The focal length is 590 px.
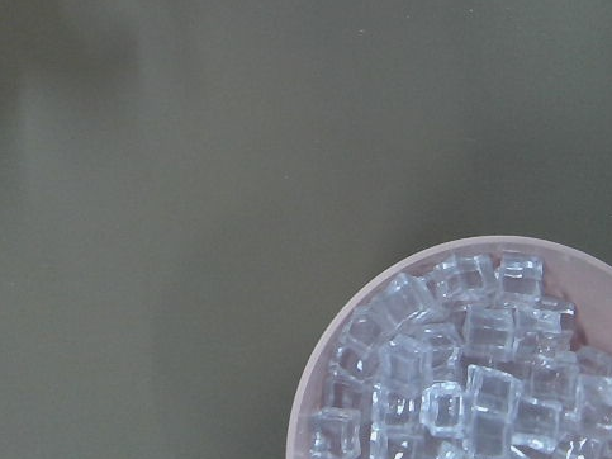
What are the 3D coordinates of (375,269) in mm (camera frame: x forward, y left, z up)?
(375, -44, -25)

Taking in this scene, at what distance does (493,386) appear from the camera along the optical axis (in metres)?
0.31

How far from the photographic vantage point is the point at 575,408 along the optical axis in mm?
307

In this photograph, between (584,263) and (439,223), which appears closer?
(584,263)

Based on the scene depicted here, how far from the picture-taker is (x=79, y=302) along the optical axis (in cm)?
37.1

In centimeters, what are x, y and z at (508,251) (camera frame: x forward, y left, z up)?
(29.6, -10.1, -1.1)

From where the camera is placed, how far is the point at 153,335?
0.37 meters

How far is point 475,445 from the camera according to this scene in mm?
307

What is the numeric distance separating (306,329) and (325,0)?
218 mm

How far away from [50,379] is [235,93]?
214 millimetres

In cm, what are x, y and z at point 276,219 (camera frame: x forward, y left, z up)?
(37.7, 1.9, 0.6)

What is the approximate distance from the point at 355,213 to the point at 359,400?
119 millimetres

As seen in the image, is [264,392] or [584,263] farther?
[264,392]

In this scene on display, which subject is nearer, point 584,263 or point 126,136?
point 584,263

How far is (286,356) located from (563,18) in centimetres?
28.9

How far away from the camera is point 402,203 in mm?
379

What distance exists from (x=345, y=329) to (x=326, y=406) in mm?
47

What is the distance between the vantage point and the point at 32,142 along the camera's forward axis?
1.247ft

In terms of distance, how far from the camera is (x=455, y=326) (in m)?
0.31

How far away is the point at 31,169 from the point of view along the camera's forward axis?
0.38 m

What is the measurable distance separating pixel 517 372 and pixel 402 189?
13.1 centimetres
